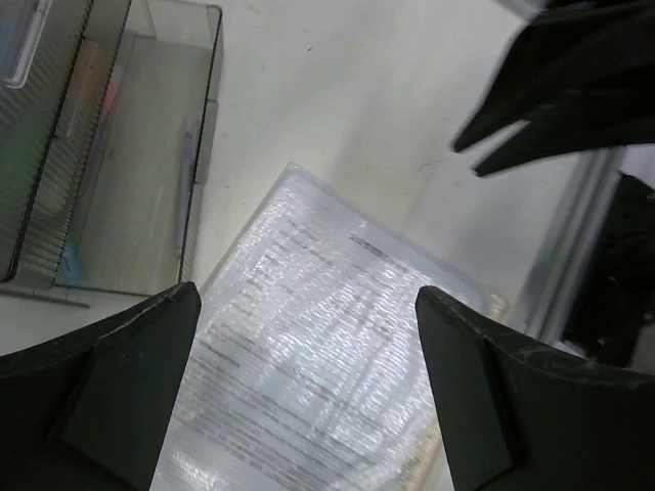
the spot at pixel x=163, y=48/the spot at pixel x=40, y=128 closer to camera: the spot at pixel x=40, y=128
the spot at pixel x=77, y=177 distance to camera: 264mm
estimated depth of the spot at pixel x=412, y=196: 379mm
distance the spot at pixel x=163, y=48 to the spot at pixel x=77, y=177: 167mm
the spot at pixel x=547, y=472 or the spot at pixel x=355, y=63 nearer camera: the spot at pixel x=547, y=472
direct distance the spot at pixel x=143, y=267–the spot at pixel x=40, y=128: 135mm
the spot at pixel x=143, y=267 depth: 321mm
